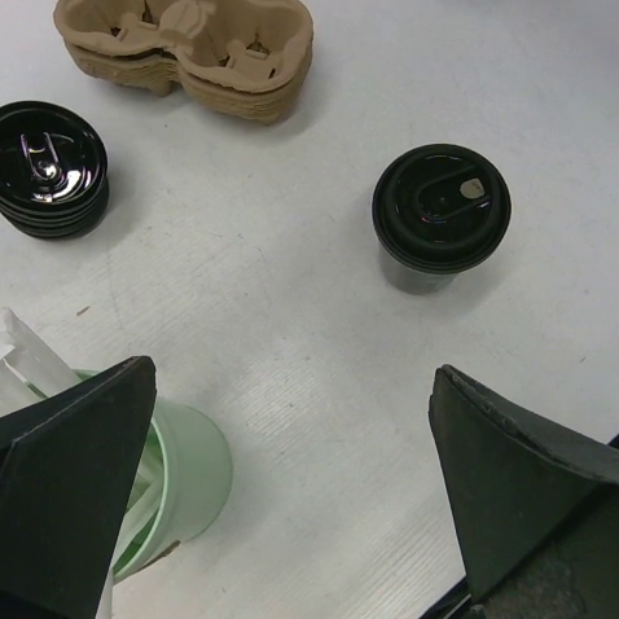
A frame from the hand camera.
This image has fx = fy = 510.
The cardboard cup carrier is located 366 mm from the end effector's fingertips.
